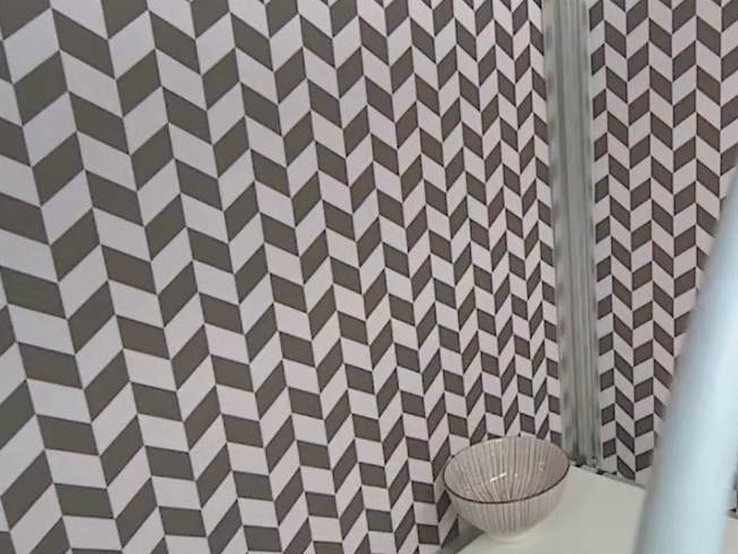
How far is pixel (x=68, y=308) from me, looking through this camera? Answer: Looks like 48.7 cm.
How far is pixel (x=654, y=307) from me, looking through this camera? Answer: Looks like 71.4 cm.
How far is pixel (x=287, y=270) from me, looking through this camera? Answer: Looks like 57.4 cm.
